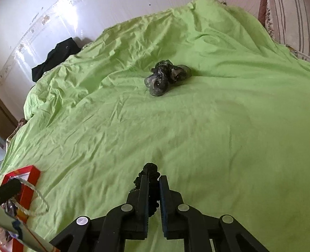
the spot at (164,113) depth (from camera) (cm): 26.5
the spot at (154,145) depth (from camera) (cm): 21.8
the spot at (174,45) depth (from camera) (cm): 37.9
